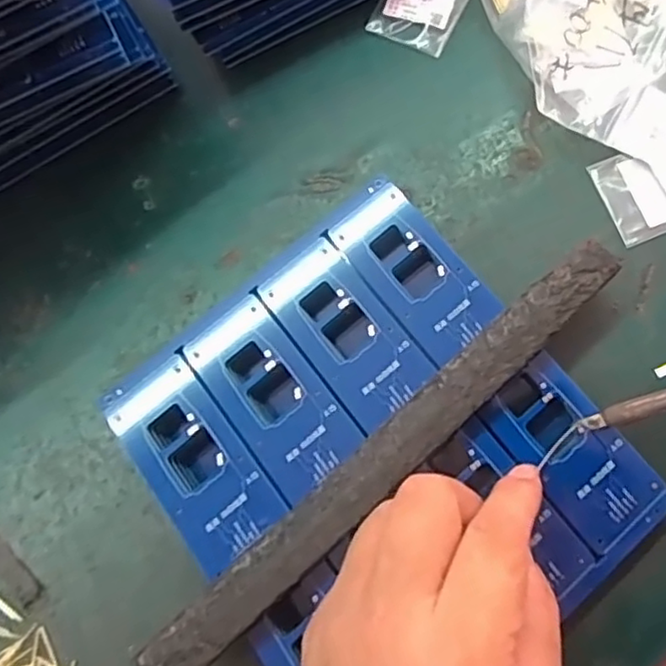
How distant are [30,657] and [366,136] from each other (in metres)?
0.27

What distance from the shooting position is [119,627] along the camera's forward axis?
321mm

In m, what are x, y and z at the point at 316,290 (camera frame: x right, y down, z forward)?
(-0.005, -0.022, 0.300)

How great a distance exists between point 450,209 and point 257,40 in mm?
141

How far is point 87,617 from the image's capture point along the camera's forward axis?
32.4 centimetres

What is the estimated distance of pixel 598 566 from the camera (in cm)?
25.6

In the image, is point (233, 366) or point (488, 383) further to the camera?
point (233, 366)

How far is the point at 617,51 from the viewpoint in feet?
0.91

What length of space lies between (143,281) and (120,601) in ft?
0.46

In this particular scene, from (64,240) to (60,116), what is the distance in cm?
6.3

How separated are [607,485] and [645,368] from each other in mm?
57

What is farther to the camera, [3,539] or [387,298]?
[3,539]

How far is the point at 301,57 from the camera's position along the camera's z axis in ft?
1.12

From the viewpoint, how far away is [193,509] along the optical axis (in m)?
0.30

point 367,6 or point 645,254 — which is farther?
point 367,6

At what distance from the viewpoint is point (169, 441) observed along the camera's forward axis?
1.011 feet

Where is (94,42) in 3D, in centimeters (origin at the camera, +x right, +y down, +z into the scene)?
(-10.7, -13.6, 30.0)

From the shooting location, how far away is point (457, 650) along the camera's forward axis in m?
0.20

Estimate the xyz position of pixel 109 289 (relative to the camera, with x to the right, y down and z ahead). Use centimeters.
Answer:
(-10.6, -2.6, 34.6)

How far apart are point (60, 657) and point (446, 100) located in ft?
1.00

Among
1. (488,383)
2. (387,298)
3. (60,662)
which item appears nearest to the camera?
(488,383)

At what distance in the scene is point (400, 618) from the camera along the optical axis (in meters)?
0.21

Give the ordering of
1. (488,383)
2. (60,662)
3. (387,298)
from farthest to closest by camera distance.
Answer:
(60,662)
(387,298)
(488,383)
